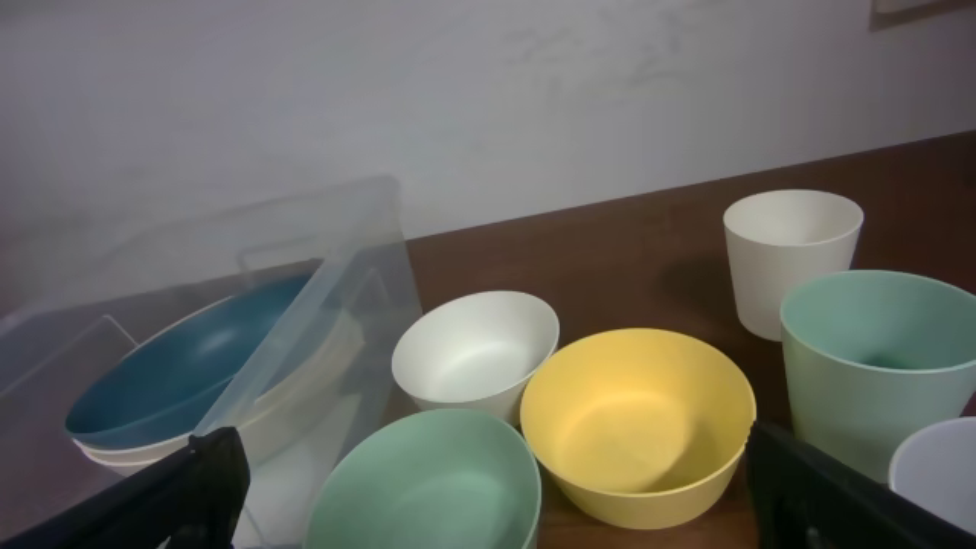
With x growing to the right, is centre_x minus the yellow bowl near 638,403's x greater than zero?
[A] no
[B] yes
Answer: A
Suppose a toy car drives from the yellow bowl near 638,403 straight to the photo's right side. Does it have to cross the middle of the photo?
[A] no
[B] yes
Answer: A
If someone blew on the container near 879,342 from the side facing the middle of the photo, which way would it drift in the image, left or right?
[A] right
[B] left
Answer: A
